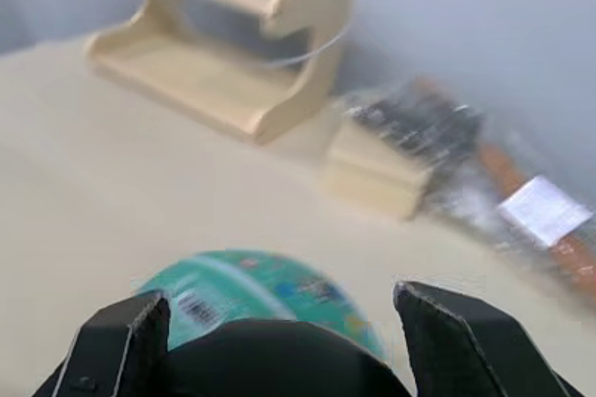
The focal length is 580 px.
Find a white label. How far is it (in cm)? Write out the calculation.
Location: (540, 208)
Opposite edges: (516, 192), (572, 232)
Apparent span = √((572 - 516)² + (232 - 192)²) = 69 px
Physical span ≈ 6.2 cm
Depth = focal length · physical span / apparent span = 580 · 6.2 / 69 = 52.1 cm
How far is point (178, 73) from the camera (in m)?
0.771
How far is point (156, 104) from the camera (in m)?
0.736
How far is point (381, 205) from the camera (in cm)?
60.4
